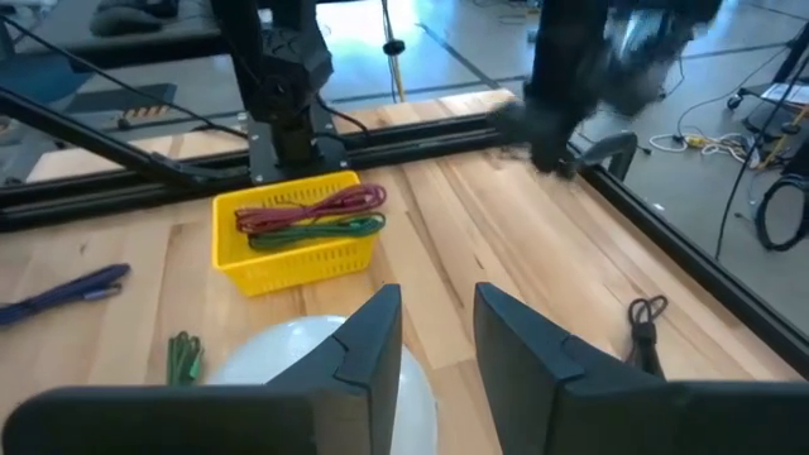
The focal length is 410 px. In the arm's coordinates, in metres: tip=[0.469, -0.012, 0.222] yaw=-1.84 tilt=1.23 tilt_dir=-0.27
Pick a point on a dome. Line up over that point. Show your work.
Dome: pixel (281, 353)
Where the gripper would land: (431, 421)
Offset right in the picture ≈ -0.061 m
Offset up in the picture ≈ 0.025 m
Picture right, in the arm's axes = (cos(yaw), sin(yaw)) = (cos(-1.84), sin(-1.84)) = (-0.266, -0.964)
Picture up, in the arm's axes = (-sin(yaw), cos(yaw)) = (0.964, -0.266)
Move = offset right × picture right + offset up × picture up = -0.061 × (-0.266, -0.964) + 0.025 × (0.964, -0.266) = (0.040, 0.052) m
Target = tip + move = (0.469, -0.012) + (0.040, 0.052) = (0.509, 0.040) m
Distance to move = √(0.040² + 0.052²) = 0.066 m
Lined up before moving (within 0.02 m)? 0.066 ≥ 0.02, so no
